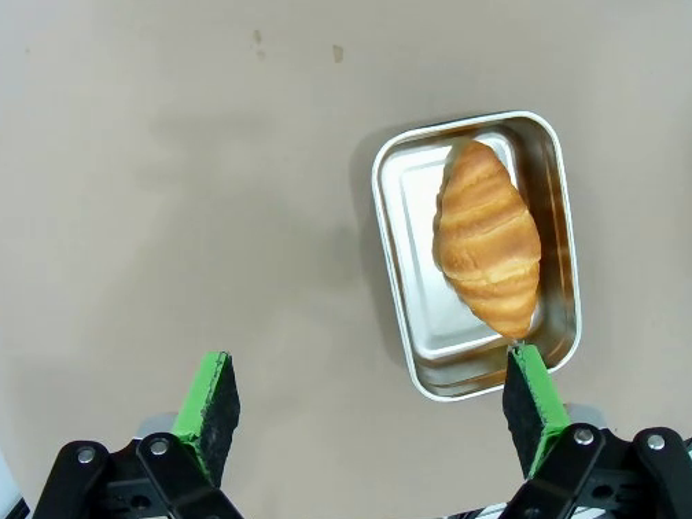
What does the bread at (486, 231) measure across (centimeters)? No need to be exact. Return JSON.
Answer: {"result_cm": 7}
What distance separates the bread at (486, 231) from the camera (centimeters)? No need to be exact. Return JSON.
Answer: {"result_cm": 32}
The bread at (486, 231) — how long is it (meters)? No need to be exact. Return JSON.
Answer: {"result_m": 0.11}
